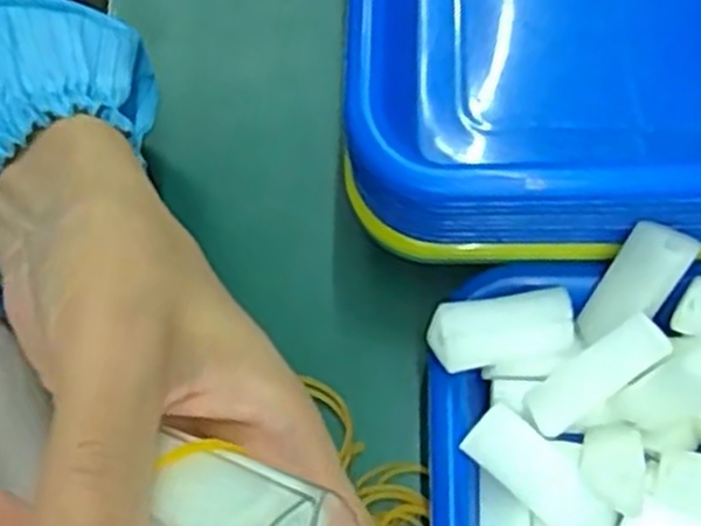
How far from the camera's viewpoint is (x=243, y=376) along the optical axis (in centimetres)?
20.7

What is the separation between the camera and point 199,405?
8.03 inches

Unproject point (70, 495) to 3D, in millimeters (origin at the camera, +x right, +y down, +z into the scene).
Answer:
(-53, 44, 166)

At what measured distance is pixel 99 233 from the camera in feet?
0.693

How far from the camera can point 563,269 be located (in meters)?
0.295

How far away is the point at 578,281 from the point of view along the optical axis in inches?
11.62

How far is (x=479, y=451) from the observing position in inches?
10.69

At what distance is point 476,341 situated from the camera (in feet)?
0.898

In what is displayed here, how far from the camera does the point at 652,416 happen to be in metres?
0.274

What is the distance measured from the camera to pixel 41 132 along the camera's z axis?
0.257 m

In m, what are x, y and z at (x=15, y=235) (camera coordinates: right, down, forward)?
(-0.089, -0.006, 0.246)
